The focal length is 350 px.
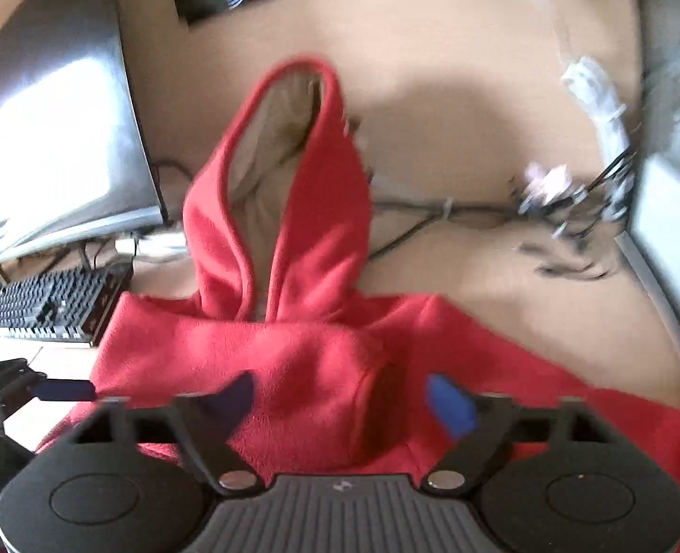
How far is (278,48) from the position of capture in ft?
1.12

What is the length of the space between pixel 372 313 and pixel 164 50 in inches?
16.39

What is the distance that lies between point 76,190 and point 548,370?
0.55 metres

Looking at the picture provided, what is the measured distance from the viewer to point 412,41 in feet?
1.01

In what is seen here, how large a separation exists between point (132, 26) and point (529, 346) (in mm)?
587

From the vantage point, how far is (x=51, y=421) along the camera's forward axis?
258 millimetres

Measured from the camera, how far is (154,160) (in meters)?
0.46

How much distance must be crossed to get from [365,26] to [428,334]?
1.022 feet

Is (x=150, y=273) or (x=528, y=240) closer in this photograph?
(x=528, y=240)

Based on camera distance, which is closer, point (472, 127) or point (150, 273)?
point (472, 127)

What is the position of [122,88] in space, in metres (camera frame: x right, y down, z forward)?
(-0.244, -0.217, 0.311)

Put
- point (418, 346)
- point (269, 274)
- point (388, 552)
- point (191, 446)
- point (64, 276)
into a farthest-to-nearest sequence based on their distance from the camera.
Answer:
point (64, 276) → point (269, 274) → point (418, 346) → point (191, 446) → point (388, 552)

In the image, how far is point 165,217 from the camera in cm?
39.0

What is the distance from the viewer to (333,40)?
32.6 centimetres

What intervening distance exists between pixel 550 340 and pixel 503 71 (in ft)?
0.88

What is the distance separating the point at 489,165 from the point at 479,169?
0.043 feet

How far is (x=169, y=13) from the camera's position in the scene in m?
0.32

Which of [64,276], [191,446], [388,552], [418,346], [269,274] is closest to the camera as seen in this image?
[388,552]

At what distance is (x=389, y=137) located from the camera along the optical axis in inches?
14.99

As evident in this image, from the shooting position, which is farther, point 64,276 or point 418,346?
point 64,276

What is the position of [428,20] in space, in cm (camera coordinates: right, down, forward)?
(9.0, -26.1, 28.9)

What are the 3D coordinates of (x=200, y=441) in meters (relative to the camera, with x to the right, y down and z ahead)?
(-0.030, 0.035, 0.066)

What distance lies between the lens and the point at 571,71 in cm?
26.7
